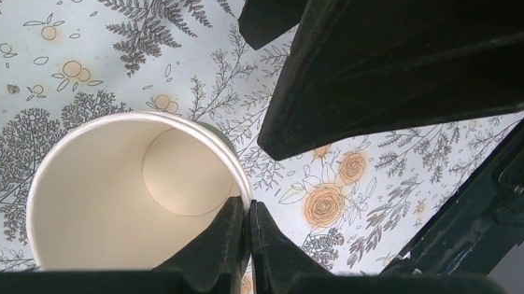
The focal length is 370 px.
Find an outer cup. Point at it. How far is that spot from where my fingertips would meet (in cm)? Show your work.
Where the fingertips would meet: at (247, 208), depth ~ 14.9 cm
Outer cup: at (134, 183), depth ~ 19.4 cm
Ahead = object depth - fingertip depth = 19.4 - 14.9 = 4.5 cm
Right of the fingertips ~ -6.0 cm
Down from the fingertips ~ -0.8 cm
Distance = sqrt(ahead**2 + right**2 + down**2) = sqrt(4.5**2 + (-6.0)**2 + (-0.8)**2) = 7.5 cm
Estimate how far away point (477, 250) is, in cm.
41.1
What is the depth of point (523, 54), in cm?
8.4
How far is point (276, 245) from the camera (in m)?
0.094
